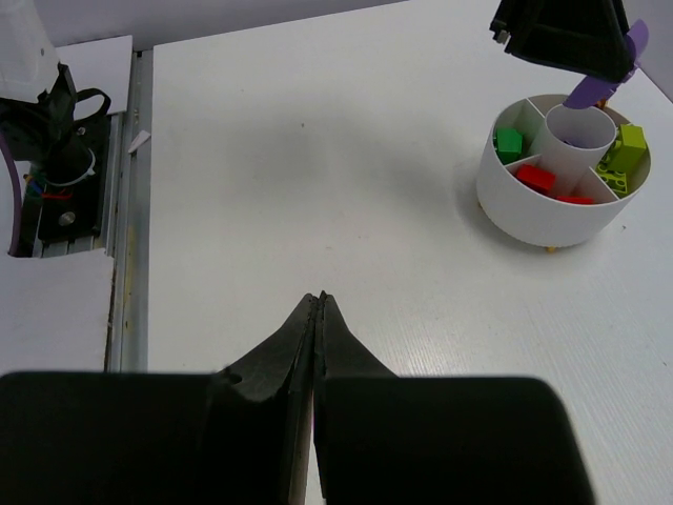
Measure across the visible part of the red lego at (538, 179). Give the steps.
Physical size ≈ 3.4 cm
Endpoints: (517, 170), (552, 185)
Size in the image = √((552 - 517)² + (185 - 170)²) = 38 px
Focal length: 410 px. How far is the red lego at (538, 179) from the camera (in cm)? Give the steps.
Distance = focal length · physical size / size in the image = 410 · 3.4 / 38 = 36.7 cm
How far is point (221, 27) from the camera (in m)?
0.708
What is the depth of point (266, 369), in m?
0.082
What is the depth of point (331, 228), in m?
0.477
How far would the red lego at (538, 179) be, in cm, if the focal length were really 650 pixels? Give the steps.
Distance = focal length · physical size / size in the image = 650 · 3.4 / 38 = 58.2 cm
